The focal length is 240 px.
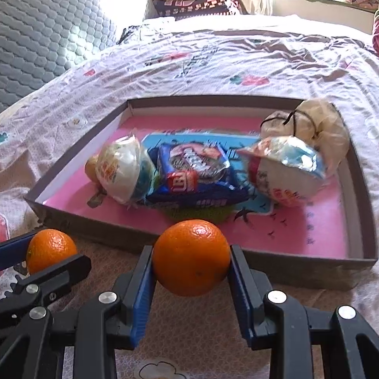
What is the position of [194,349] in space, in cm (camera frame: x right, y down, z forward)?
(0.2, 9.9, 12.3)

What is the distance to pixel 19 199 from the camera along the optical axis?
26.8cm

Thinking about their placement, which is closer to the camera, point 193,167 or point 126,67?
point 193,167

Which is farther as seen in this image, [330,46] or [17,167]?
[330,46]

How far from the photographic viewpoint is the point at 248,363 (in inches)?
4.34

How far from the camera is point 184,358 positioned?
0.395 feet

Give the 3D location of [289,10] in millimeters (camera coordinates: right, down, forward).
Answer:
(1079, -1965, 1888)

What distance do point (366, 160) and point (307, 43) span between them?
57.4 cm

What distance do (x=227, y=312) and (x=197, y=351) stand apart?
0.105 ft

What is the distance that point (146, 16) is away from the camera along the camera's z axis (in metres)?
1.35

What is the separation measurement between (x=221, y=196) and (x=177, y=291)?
0.258 feet

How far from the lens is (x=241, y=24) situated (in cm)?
93.5

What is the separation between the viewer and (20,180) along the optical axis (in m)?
0.30

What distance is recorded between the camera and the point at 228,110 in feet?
1.00

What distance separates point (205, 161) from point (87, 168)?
131mm

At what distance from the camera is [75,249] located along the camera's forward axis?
0.469 feet

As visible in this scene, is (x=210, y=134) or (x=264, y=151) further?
(x=210, y=134)
